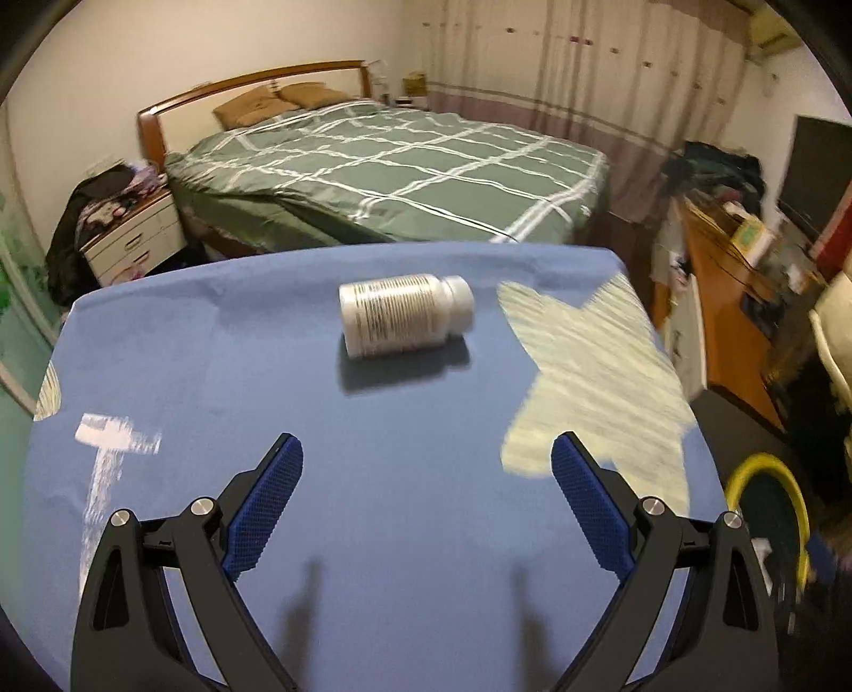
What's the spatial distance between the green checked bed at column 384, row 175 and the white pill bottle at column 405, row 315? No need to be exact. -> approx. 0.91 m
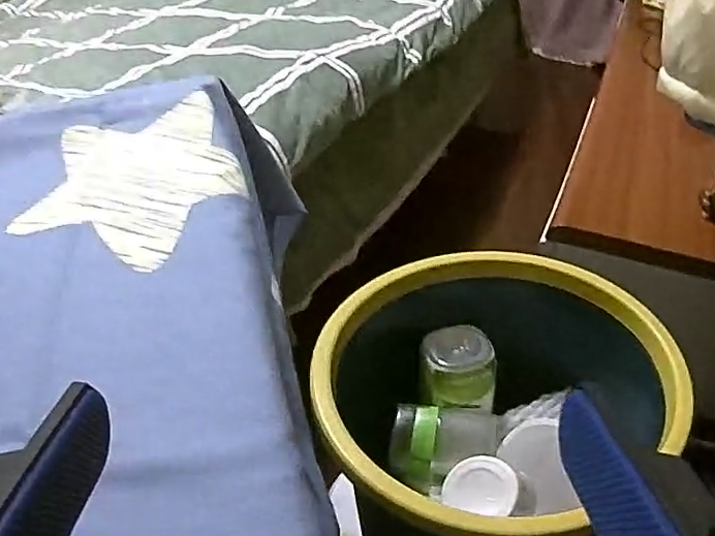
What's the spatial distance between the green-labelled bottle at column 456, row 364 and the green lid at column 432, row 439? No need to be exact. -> approx. 0.06 m
